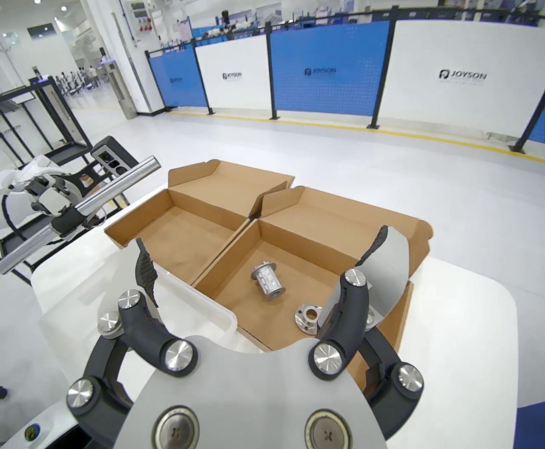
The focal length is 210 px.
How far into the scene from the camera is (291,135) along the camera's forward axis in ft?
8.881

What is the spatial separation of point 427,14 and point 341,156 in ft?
5.472

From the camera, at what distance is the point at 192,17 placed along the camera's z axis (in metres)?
3.785

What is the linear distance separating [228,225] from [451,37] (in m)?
2.960

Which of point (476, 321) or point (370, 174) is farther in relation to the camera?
point (370, 174)

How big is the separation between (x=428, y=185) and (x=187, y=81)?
153.62 inches

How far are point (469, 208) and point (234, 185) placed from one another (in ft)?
6.033

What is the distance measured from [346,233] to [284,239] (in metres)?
0.150

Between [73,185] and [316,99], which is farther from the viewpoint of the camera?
[316,99]

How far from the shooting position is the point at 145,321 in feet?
0.233

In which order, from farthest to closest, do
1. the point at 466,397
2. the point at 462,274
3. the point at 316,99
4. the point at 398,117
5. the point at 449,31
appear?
1. the point at 316,99
2. the point at 398,117
3. the point at 449,31
4. the point at 462,274
5. the point at 466,397

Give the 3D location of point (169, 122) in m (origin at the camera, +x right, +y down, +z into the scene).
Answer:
(-1.821, -1.717, 3.603)

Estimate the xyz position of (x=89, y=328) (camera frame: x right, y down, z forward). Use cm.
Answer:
(-36.6, 22.3, 39.1)

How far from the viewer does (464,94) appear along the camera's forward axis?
209.1cm

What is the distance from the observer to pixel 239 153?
8.016 feet

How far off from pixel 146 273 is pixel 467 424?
44.7 cm

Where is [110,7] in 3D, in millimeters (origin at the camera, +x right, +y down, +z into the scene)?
(-1953, -2581, 2201)

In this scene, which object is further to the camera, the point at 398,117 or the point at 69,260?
the point at 398,117

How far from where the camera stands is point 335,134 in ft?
8.570

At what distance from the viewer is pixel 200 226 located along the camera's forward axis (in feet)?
1.884

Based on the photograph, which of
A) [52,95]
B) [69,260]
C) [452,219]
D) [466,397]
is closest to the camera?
[466,397]

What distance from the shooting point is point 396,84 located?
233.4 cm

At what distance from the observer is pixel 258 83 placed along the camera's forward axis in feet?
9.919
